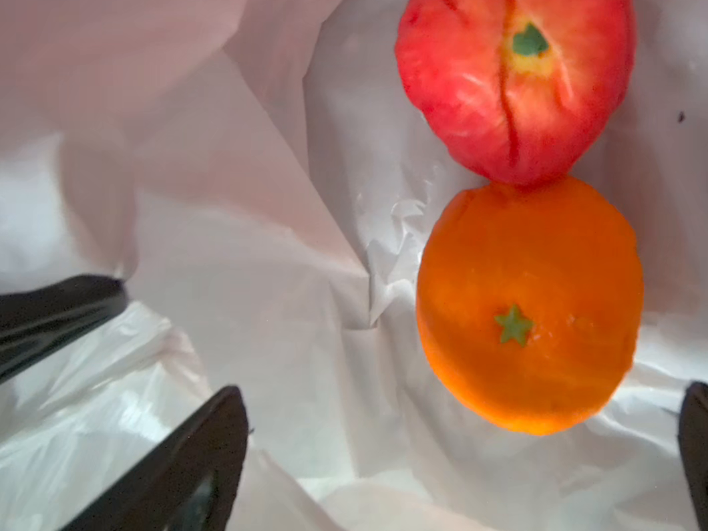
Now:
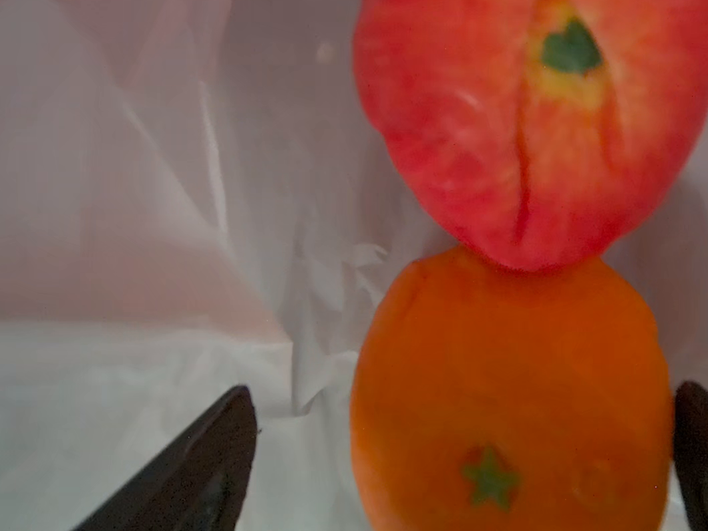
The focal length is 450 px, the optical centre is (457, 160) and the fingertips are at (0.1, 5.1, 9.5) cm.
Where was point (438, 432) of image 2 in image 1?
[478, 295]
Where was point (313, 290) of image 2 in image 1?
[375, 237]
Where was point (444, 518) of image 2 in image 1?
[482, 351]
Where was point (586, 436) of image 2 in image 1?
[578, 293]
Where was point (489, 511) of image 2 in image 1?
[513, 346]
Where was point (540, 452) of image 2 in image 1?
[547, 305]
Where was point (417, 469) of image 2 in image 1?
[464, 320]
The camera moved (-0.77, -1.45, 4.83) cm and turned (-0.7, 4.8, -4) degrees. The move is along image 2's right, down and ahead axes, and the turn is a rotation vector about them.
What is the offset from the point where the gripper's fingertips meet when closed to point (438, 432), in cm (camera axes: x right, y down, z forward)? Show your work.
Same point in image 1: (478, 295)
Lens distortion: small
With the camera's turn undone = (478, 295) rotated by (0.7, -4.8, 4) degrees = (431, 289)
Shift in y = 289 - 432 = -143 px
Pixels from centre = 289 - 160 = 129 px
Depth = (focal length * move down - pixels from centre * move ahead) / shift = (450 * (-1.45) - 129 * 4.83) / (-143) = (-652.5 - 623.07) / (-143) = -1275.57 / (-143) = 8.9 cm
Right of the camera ≈ -0.4 cm
Down from the camera ≈ 5.1 cm
Offset = (right, down, depth) - fingertips = (-0.4, 5.1, 8.9) - (0.1, 5.1, 9.5) = (-0.5, 0.0, -0.6) cm
Would the fingertips close on that exact spot? yes
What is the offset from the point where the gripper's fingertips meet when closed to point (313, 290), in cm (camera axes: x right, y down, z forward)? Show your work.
Same point in image 1: (375, 237)
Lens distortion: small
With the camera's turn undone = (375, 237) rotated by (0.7, -4.8, 4) degrees = (330, 225)
Shift in y = 225 - 290 = -65 px
Pixels from centre = 225 - 160 = 65 px
Depth = (focal length * move down - pixels from centre * move ahead) / shift = (450 * (-1.45) - 65 * 4.83) / (-65) = (-652.5 - 313.95) / (-65) = -966.45 / (-65) = 14.9 cm
Right of the camera ≈ -4.8 cm
Down from the camera ≈ 4.0 cm
Offset = (right, down, depth) - fingertips = (-4.8, 4.0, 14.9) - (0.1, 5.1, 9.5) = (-4.9, -1.1, 5.4) cm
Would the fingertips close on that exact spot? no
